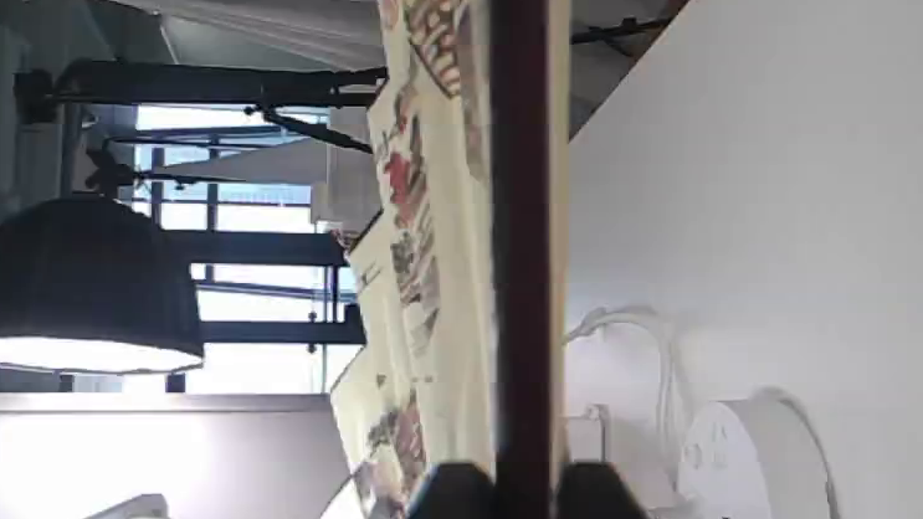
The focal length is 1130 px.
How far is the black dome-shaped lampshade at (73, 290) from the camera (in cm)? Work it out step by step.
Real size ≈ 54.0 cm
Endpoints: (71, 371), (77, 195)
Apparent size = √((77 − 71)² + (371 − 195)²) = 176 px
Depth = focal length × real size / apparent size = 1130 × 54.0 / 176 = 346.7 cm
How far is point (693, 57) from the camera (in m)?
0.747
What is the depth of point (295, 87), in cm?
242.9
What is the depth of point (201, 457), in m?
3.601
